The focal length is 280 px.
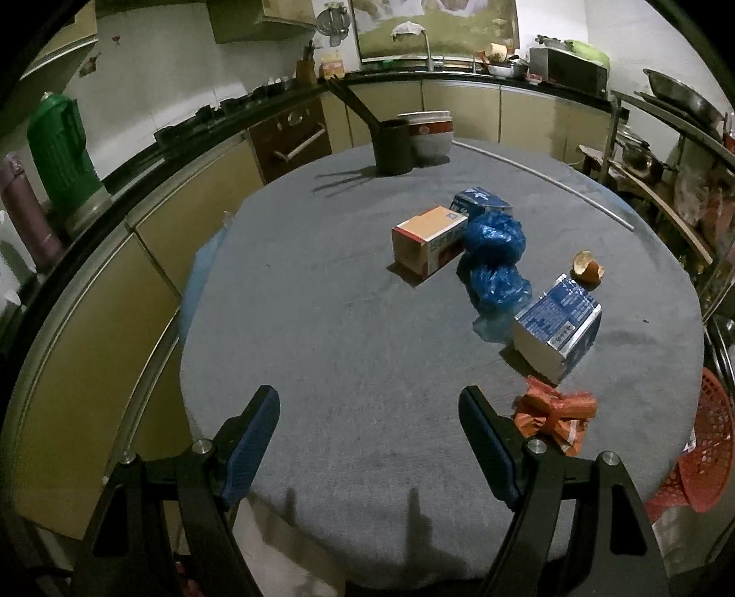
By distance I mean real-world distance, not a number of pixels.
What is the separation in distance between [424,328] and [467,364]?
55mm

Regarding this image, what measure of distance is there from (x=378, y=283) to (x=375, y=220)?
0.440 ft

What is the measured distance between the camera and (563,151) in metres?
1.124

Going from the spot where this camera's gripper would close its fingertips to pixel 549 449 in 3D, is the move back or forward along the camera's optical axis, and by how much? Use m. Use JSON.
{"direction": "back", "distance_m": 0.064}

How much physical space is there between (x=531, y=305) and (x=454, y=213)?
15.0 centimetres

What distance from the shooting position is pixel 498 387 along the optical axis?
0.710ft

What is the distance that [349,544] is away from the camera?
15.4 centimetres

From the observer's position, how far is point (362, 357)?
25.5 centimetres

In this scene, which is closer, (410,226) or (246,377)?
(246,377)

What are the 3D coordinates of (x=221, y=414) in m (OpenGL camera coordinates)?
(-0.138, -0.095, -0.231)

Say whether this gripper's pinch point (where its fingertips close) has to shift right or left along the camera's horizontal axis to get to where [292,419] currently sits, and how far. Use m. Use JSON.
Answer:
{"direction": "left", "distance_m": 0.063}

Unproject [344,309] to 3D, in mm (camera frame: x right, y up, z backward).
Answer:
(-23, 6, -294)

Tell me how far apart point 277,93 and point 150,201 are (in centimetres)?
143.7

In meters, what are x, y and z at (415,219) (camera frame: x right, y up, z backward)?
(0.055, 0.110, -0.306)

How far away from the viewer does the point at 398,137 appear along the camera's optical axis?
449 mm

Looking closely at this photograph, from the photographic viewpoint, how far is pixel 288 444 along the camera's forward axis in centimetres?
21.0

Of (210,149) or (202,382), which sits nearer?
(202,382)

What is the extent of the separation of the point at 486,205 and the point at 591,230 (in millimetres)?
213

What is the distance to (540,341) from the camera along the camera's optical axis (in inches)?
7.75

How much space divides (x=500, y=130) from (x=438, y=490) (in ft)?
5.444

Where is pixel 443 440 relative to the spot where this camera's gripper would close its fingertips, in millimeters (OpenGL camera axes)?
(59, -62, -67)

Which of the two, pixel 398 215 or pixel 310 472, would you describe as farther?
pixel 398 215

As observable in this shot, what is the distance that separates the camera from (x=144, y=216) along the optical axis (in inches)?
14.29

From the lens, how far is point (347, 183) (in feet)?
1.630

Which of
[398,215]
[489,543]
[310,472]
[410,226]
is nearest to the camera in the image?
[489,543]

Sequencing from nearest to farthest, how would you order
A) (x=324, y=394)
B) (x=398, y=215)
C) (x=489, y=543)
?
(x=489, y=543) → (x=324, y=394) → (x=398, y=215)

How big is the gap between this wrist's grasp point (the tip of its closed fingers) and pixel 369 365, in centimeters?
11.9
